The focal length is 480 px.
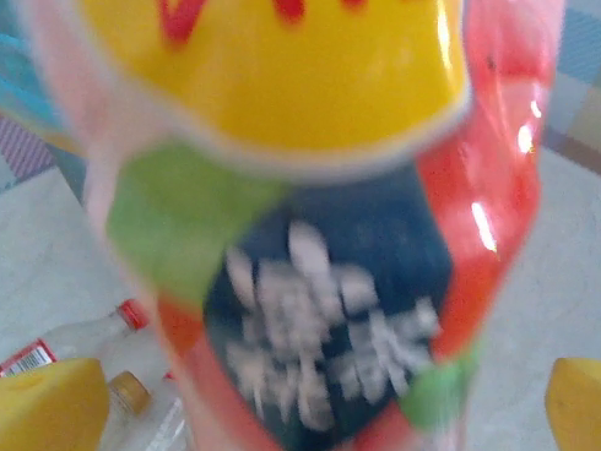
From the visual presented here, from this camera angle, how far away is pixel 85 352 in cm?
43.0

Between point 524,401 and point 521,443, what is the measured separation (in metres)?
0.038

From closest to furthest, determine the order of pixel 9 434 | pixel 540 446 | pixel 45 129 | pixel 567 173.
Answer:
pixel 9 434, pixel 45 129, pixel 540 446, pixel 567 173

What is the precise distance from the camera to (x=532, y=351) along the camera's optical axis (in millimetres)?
472

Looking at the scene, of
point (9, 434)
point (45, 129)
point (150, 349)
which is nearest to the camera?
point (9, 434)

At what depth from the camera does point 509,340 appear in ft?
1.574

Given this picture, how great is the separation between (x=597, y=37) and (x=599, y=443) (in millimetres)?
693

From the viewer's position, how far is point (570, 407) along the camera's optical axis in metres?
0.085

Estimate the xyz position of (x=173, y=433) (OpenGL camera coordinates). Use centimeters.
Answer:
(-9.8, -16.0, -38.3)

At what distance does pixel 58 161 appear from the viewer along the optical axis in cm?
42.3

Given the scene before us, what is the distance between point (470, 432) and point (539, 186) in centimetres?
34.7

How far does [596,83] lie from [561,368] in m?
0.696

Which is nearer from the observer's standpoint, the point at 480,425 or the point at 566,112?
the point at 480,425

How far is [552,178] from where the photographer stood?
0.630m

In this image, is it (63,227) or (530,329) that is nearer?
(530,329)

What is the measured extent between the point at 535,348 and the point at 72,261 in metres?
0.497

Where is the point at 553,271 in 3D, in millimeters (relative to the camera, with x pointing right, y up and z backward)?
(287, -52, -533)

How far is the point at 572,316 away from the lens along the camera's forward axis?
0.496m

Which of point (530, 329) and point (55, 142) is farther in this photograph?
point (530, 329)

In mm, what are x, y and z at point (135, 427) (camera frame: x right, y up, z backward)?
(-131, -160, -395)

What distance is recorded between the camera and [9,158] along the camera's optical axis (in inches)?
24.45

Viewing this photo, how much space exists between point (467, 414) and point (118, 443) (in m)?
0.299

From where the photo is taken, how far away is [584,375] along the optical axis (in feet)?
0.264
